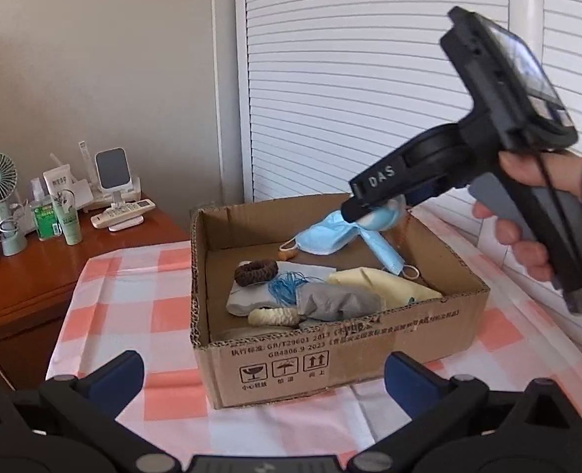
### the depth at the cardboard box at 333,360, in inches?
11.0 in

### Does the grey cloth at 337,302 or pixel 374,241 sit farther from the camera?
pixel 374,241

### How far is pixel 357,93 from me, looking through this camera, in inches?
27.3 in

